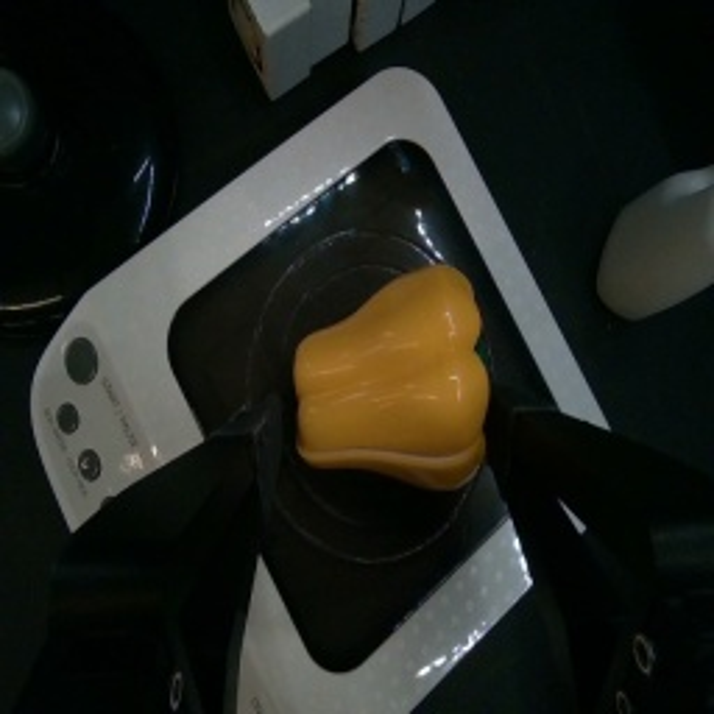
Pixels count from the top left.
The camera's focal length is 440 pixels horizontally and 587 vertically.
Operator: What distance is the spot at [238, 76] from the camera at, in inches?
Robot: The depth is 8.1 inches.
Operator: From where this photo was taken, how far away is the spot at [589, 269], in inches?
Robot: That's 8.5 inches.
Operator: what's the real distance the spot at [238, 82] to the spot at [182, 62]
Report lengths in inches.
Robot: It's about 1.0 inches.
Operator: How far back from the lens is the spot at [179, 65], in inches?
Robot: 8.0 inches.
